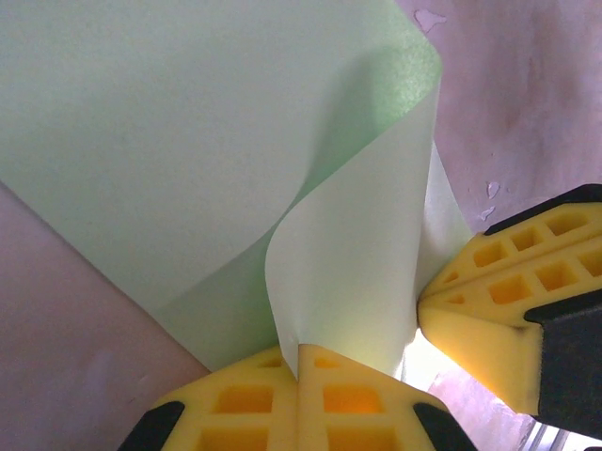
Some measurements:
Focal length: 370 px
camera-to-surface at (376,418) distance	6.0 centimetres.
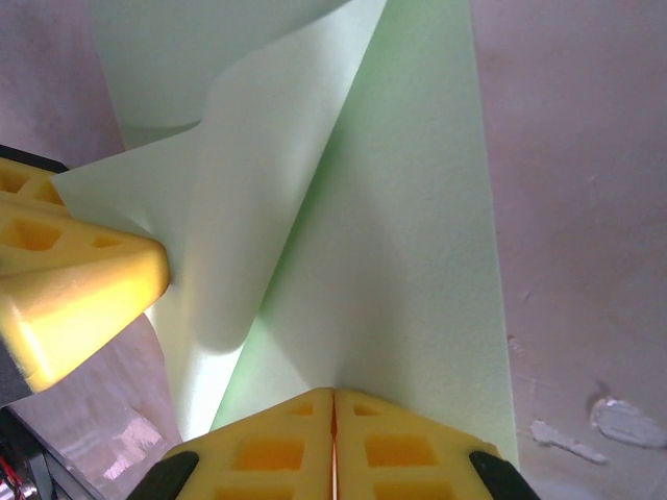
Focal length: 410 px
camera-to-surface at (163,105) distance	10.2 centimetres.
